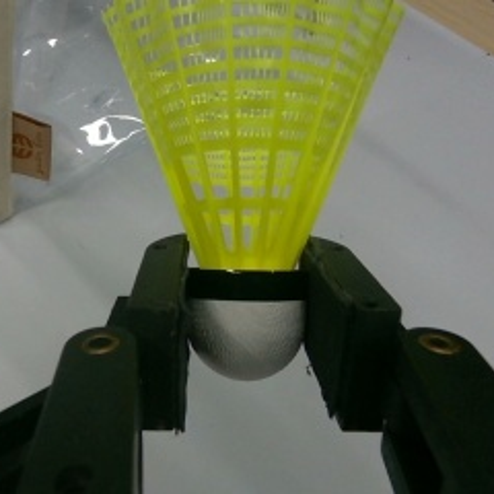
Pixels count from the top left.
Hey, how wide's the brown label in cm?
1.7 cm

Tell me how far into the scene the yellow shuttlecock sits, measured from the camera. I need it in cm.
7.9 cm

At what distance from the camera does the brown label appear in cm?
19.8 cm

